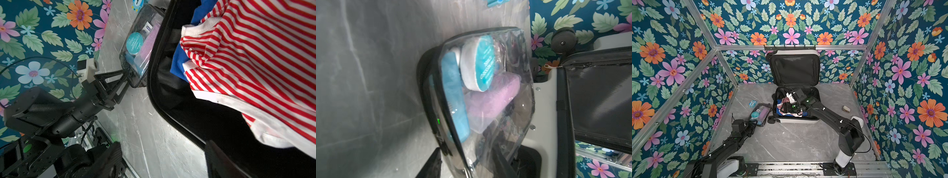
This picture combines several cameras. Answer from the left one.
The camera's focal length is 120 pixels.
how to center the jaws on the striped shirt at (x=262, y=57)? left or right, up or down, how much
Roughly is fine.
0.13 m to the right; 0.04 m up
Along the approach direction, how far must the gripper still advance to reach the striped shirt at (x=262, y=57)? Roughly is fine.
about 0.09 m
